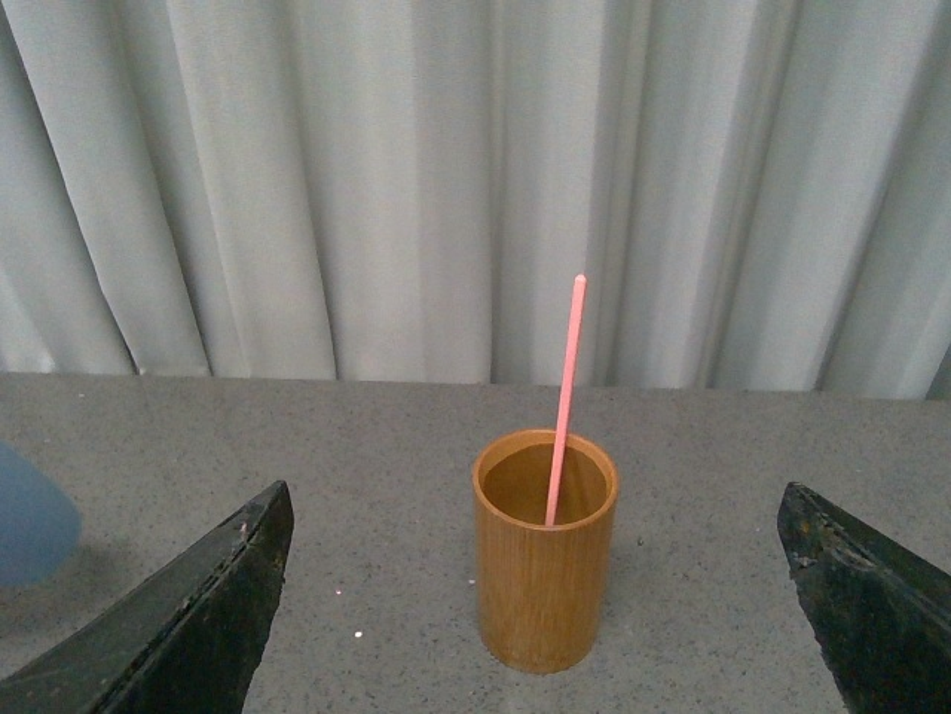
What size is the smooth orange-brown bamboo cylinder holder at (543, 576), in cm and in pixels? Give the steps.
Physical size ≈ 14.8 cm
Edges: (545, 430), (545, 673)
Size in the image = 673 - 430 = 243 px
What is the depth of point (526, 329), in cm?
64.3
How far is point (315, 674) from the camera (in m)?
0.365
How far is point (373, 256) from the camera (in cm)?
59.1
